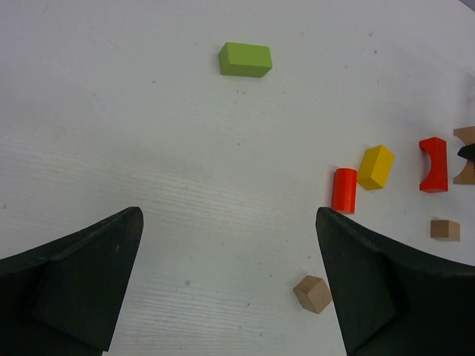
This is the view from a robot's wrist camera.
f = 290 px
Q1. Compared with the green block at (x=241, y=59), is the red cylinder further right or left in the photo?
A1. right

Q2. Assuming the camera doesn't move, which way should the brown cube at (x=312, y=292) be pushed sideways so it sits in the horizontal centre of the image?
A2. left

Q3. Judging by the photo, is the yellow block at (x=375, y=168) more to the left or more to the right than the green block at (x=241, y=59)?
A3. right

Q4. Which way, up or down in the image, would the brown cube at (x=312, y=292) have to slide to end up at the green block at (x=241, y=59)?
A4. up

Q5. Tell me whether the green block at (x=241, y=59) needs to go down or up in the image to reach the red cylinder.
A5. down

